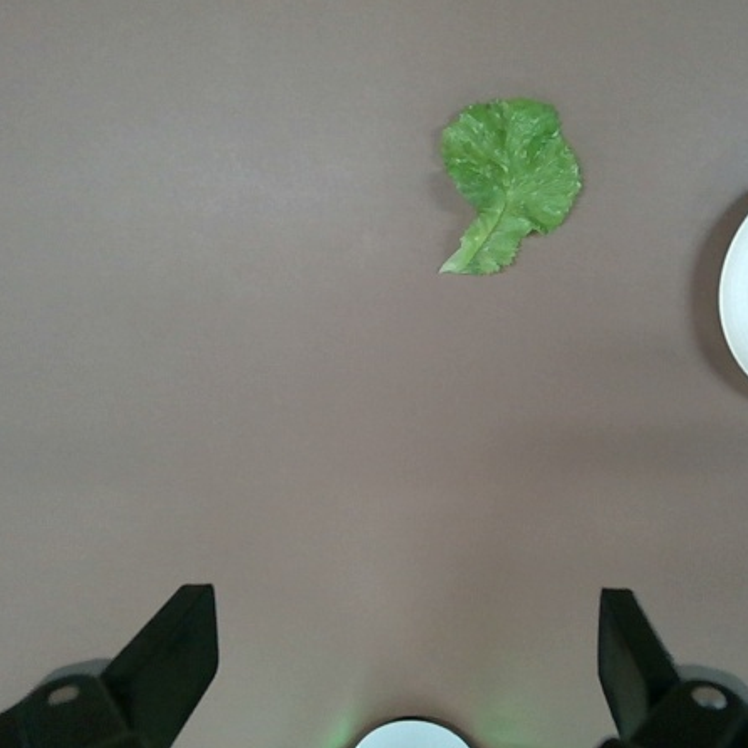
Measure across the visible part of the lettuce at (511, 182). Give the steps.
Physical size ≈ 14.4 cm
Opposite edges: (511, 99), (511, 264)
Size in pixels = 264 − 99 = 165 px
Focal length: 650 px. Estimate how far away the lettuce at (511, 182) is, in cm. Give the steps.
Distance = focal length × physical size / size in pixels = 650 × 14.4 / 165 = 56.7 cm
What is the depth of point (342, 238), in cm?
60.5
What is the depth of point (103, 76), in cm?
58.0
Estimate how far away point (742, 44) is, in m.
0.566
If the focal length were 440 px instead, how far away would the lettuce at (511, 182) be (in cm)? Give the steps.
Distance = focal length × physical size / size in pixels = 440 × 14.4 / 165 = 38.4 cm
